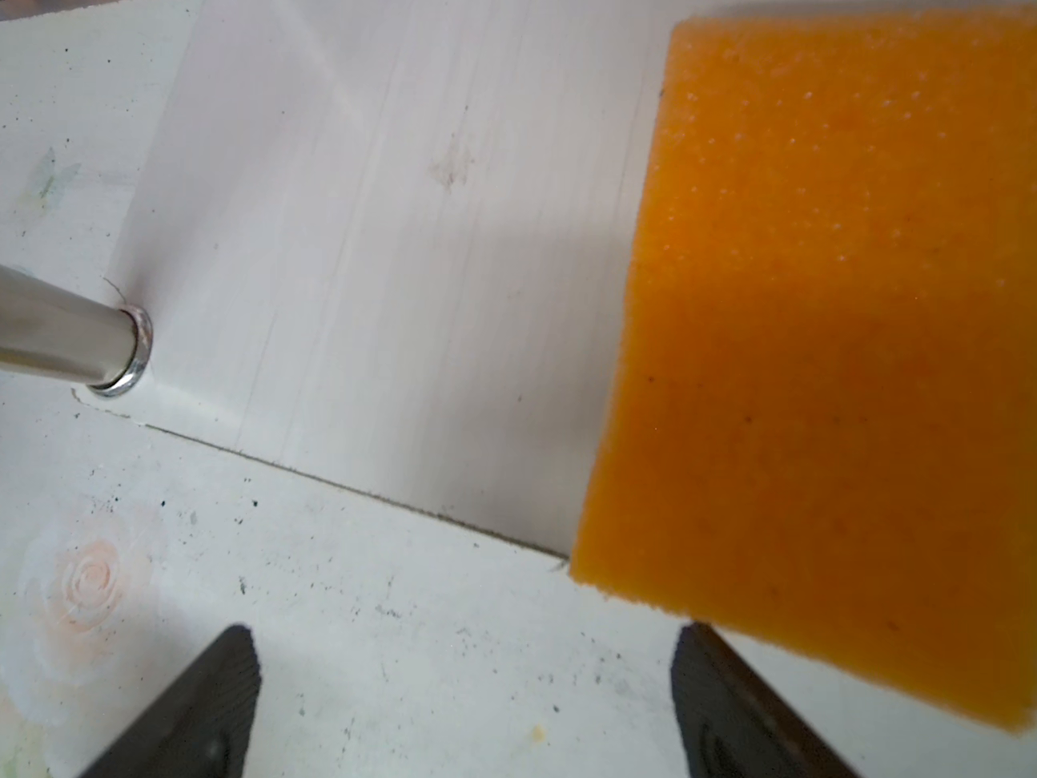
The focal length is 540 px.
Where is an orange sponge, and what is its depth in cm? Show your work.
Position in the image: (819, 487)
Opposite edges: (804, 652), (840, 17)
Apparent span = √((840 − 804)² + (652 − 17)²) = 636 px
True span ≈ 11.4 cm
Depth = focal length × true span ÷ apparent span = 540 × 11.4 ÷ 636 = 9.7 cm
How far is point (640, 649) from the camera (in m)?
0.17
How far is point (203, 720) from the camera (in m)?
0.07
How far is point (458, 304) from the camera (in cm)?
15.0
